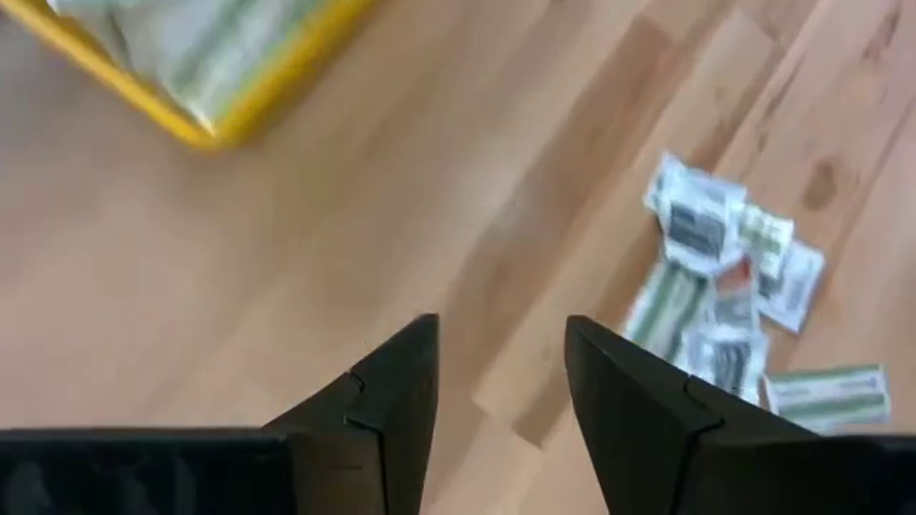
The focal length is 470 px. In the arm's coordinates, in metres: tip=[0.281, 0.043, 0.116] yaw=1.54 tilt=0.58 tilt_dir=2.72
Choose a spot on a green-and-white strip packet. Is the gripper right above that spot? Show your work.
Green-and-white strip packet: at (825, 399)
Spot straight below the gripper: (424, 344)
Gap right in the picture ≈ 0.233 m
Gap up in the picture ≈ -0.032 m
Picture right, in the arm's axes = (cos(yaw), sin(yaw)) = (cos(1.54), sin(1.54)) = (0.031, 1.000)
Picture up, in the arm's axes = (-sin(yaw), cos(yaw)) = (-1.000, 0.031)
Move = gap right * picture right + gap up * picture up = 0.233 * (0.031, 1.000) + (-0.032) * (-1.000, 0.031) = (0.039, 0.232) m
New position = tip + move = (0.281, 0.043) + (0.039, 0.232) = (0.320, 0.275) m
Distance to move = sqrt(0.039^2 + 0.232^2) = 0.235 m
Lined up (within 0.02 m)? 0.235 >= 0.02, so no
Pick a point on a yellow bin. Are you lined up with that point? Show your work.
Yellow bin: at (329, 26)
Spot straight below the gripper: (424, 344)
Gap right in the picture ≈ -0.048 m
Gap up in the picture ≈ 0.119 m
Picture right, in the arm's axes = (cos(yaw), sin(yaw)) = (cos(1.54), sin(1.54)) = (0.031, 1.000)
Picture up, in the arm's axes = (-sin(yaw), cos(yaw)) = (-1.000, 0.031)
Move = gap right * picture right + gap up * picture up = -0.048 * (0.031, 1.000) + 0.119 * (-1.000, 0.031) = (-0.120, -0.044) m
New position = tip + move = (0.281, 0.043) + (-0.120, -0.044) = (0.161, -0.001) m
Distance to move = sqrt((-0.120)^2 + (-0.044)^2) = 0.128 m
Lined up (within 0.02 m)? 0.128 >= 0.02, so no
